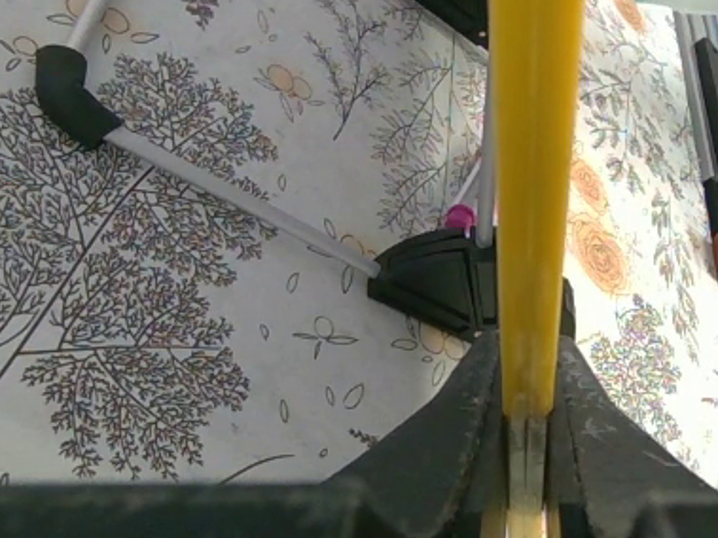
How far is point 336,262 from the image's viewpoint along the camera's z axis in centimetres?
24.8

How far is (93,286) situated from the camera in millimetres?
197

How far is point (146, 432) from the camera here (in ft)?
0.620

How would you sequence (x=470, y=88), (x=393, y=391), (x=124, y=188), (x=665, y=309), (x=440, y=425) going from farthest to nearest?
(x=665, y=309) → (x=470, y=88) → (x=393, y=391) → (x=124, y=188) → (x=440, y=425)

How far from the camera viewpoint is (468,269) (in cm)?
25.4

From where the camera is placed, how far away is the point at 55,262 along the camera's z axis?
194 millimetres

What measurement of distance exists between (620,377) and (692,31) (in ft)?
1.307

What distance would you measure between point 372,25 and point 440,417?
244 mm

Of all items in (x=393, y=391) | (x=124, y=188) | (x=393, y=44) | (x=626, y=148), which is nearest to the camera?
(x=124, y=188)

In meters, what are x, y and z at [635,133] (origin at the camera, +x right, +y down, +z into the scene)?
(0.158, -0.078, 0.446)

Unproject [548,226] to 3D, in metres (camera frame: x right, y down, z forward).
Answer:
(0.017, -0.004, 0.072)

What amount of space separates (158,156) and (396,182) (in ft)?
0.286

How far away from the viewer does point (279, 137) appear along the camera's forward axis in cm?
25.7

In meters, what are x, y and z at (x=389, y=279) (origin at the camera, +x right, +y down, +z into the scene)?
(0.010, 0.003, 0.248)

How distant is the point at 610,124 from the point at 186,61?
258mm

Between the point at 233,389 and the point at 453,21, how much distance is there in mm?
215

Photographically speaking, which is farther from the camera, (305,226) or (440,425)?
(305,226)

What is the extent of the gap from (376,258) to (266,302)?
0.045m

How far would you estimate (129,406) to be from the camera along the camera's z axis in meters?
0.189

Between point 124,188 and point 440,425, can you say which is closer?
point 440,425

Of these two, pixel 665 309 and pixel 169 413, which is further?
pixel 665 309

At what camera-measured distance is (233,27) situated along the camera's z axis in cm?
26.6

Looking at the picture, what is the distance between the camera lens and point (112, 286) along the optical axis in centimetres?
20.0
